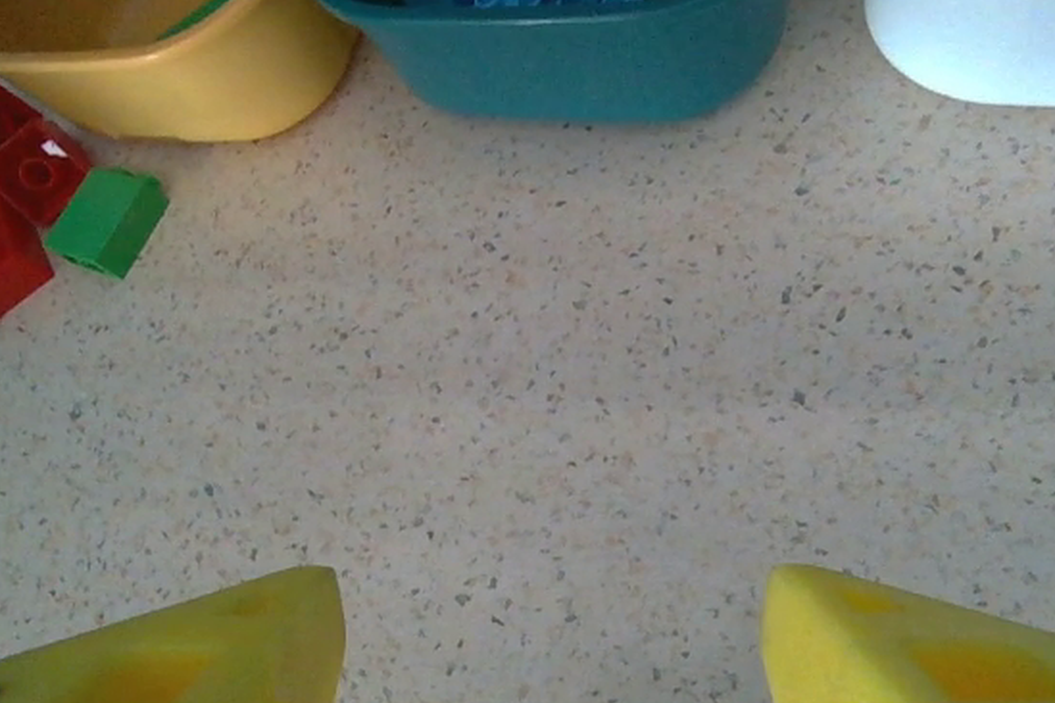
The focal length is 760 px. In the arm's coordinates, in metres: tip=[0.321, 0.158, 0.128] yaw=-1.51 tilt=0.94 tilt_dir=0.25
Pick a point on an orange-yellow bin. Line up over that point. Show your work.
Orange-yellow bin: pixel (72, 37)
Going straight down, the gripper lands at: (663, 647)
Gap right in the picture ~ -0.241 m
Gap up in the picture ~ 0.254 m
Picture right, in the arm's axes = (cos(yaw), sin(yaw)) = (cos(-1.51), sin(-1.51)) = (0.061, -0.998)
Picture up, in the arm's axes = (-sin(yaw), cos(yaw)) = (0.998, 0.061)
Move = gap right * picture right + gap up * picture up = -0.241 * (0.061, -0.998) + 0.254 * (0.998, 0.061) = (0.239, 0.256) m
Target = tip + move = (0.321, 0.158) + (0.239, 0.256) = (0.560, 0.414) m
Distance to move = sqrt(0.239**2 + 0.256**2) = 0.350 m
Lined up before moving (within 0.02 m)? 0.350 >= 0.02, so no
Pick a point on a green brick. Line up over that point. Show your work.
Green brick: pixel (116, 210)
Going straight down, the gripper lands at: (663, 647)
Gap right in the picture ~ -0.198 m
Gap up in the picture ~ 0.159 m
Picture right, in the arm's axes = (cos(yaw), sin(yaw)) = (cos(-1.51), sin(-1.51)) = (0.061, -0.998)
Picture up, in the arm's axes = (-sin(yaw), cos(yaw)) = (0.998, 0.061)
Move = gap right * picture right + gap up * picture up = -0.198 * (0.061, -0.998) + 0.159 * (0.998, 0.061) = (0.147, 0.207) m
Target = tip + move = (0.321, 0.158) + (0.147, 0.207) = (0.468, 0.365) m
Distance to move = sqrt(0.147**2 + 0.207**2) = 0.254 m
Lined up before moving (within 0.02 m)? 0.254 >= 0.02, so no
